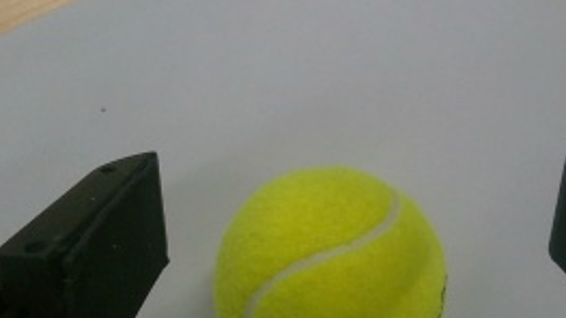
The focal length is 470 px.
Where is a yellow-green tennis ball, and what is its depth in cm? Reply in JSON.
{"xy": [330, 276], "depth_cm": 10.8}
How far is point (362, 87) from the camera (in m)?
0.208
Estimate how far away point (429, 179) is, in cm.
19.7
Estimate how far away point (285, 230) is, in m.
0.114
